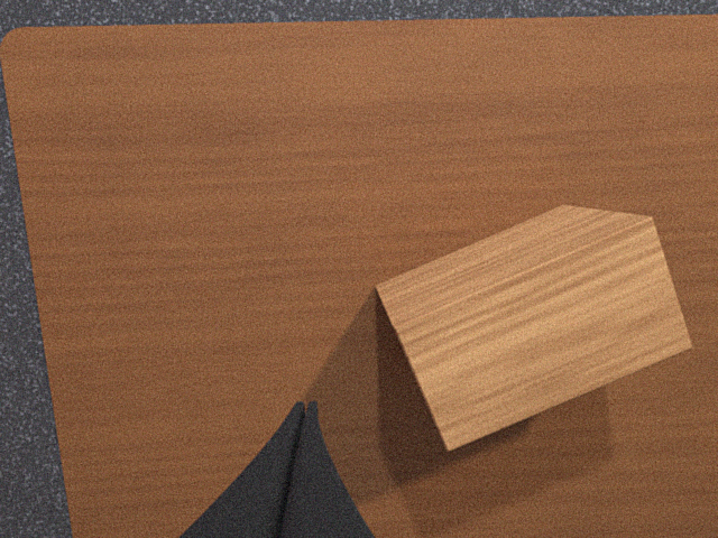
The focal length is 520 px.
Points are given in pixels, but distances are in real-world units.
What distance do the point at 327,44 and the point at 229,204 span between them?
9.7cm

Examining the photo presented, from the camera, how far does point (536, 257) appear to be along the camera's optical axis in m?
0.22

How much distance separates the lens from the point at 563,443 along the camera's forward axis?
0.32m

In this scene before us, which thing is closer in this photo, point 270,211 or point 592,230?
point 592,230

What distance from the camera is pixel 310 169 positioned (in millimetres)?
277

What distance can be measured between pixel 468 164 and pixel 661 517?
25.5 centimetres

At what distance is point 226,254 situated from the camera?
28.2cm

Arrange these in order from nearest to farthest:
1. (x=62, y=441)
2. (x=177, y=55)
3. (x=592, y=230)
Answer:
1. (x=592, y=230)
2. (x=177, y=55)
3. (x=62, y=441)

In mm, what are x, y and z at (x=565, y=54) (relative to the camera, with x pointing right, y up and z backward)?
(109, 113, -274)

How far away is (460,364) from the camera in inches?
8.48

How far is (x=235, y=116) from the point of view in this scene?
0.27 m

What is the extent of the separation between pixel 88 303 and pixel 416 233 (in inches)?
7.17

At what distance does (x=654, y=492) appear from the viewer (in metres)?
0.33

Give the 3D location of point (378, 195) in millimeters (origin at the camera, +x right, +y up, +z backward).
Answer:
(11, 40, -282)

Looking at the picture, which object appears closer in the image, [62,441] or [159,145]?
[159,145]

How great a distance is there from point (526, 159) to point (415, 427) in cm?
16.5

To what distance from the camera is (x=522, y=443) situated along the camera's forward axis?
0.31 meters
